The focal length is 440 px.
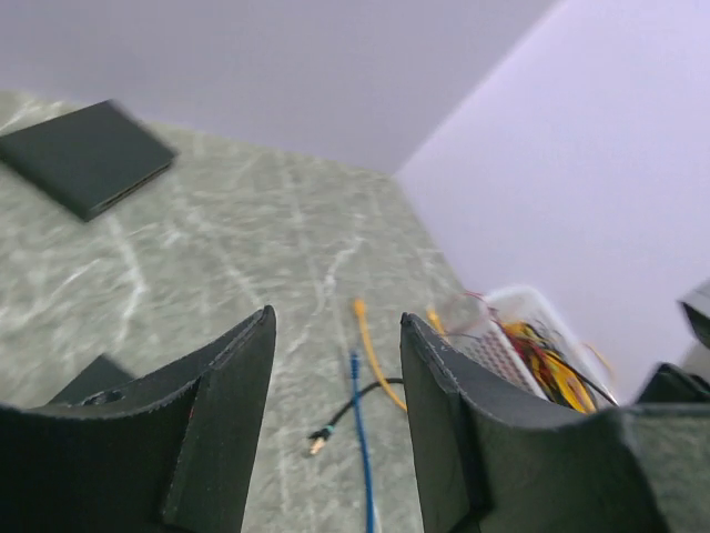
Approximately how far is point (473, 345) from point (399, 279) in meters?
0.170

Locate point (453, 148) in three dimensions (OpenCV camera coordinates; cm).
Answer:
(21.3, -25.9, 92.8)

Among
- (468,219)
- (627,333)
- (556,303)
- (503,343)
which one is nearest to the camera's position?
(503,343)

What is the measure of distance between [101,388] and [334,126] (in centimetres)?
59.1

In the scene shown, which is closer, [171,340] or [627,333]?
[171,340]

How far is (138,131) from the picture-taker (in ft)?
1.691

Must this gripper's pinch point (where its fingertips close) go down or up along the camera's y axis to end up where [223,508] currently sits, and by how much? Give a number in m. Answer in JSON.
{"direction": "down", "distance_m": 0.036}

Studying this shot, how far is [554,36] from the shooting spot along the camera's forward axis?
790mm

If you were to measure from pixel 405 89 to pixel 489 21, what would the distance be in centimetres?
17.7

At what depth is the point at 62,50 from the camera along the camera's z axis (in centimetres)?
46.3

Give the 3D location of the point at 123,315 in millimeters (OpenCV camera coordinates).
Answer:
(-210, 43, 395)

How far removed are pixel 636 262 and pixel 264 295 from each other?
623mm

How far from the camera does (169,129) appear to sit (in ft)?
1.948

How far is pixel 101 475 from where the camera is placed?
2.15 inches

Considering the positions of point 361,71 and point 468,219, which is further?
point 468,219

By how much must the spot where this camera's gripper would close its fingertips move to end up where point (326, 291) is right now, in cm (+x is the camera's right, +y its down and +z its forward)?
(-3.1, 1.3, 45.1)

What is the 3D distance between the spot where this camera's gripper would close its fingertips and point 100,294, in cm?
33.1

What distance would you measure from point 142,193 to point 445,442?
0.505m

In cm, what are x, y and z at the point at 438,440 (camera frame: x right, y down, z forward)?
(1.7, 3.4, 8.6)

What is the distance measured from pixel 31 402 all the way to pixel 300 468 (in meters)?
0.230

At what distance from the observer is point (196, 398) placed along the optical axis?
80 mm

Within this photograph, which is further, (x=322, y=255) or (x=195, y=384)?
(x=322, y=255)

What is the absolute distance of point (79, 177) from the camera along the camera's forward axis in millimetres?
423

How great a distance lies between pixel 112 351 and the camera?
37.0 centimetres

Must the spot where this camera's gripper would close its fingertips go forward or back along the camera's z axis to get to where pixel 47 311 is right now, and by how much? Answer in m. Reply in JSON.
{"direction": "forward", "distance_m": 0.206}

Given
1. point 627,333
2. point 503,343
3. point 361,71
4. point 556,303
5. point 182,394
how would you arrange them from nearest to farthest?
1. point 182,394
2. point 503,343
3. point 361,71
4. point 627,333
5. point 556,303

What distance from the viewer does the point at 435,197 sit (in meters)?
0.960
